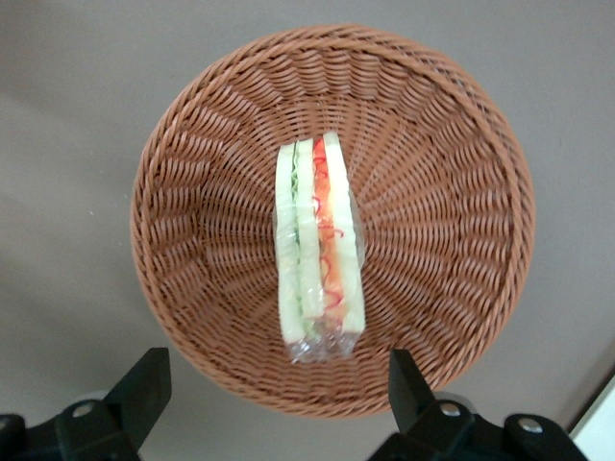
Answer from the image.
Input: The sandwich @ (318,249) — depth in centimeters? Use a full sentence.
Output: The camera is separated from the sandwich @ (318,249) by 22.3cm.
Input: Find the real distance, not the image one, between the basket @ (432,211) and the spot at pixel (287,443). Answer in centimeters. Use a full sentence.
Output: The distance from the basket @ (432,211) to the spot at pixel (287,443) is 26.9cm.
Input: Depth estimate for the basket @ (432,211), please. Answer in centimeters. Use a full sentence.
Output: The camera is separated from the basket @ (432,211) by 30.1cm.
